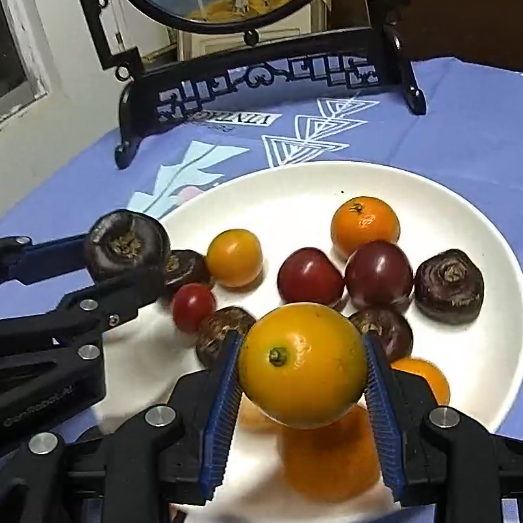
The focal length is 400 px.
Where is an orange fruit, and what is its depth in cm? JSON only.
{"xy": [303, 359], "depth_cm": 9.4}
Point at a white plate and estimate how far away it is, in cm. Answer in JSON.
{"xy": [288, 204], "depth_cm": 30.8}
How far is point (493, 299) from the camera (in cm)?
20.3
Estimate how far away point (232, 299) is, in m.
0.255
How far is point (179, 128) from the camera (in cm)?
50.7
